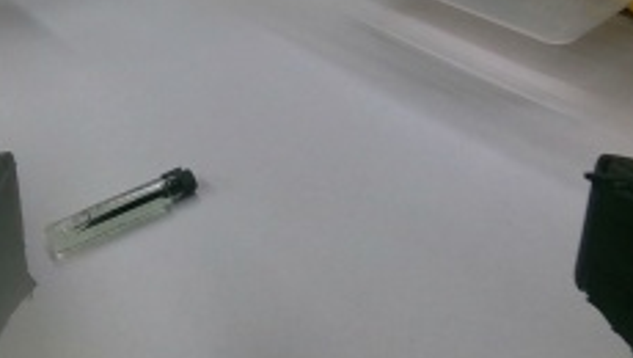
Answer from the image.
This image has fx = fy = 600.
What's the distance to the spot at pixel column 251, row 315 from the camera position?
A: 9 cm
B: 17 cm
B

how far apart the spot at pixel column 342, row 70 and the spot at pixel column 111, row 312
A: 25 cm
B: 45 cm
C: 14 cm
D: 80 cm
C

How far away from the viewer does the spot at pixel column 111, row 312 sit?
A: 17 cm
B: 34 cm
A

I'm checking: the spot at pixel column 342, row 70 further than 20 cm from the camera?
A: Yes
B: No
A

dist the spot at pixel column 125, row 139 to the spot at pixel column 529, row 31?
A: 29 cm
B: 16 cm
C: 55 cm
B

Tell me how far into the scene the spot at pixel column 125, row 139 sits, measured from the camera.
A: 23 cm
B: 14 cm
A

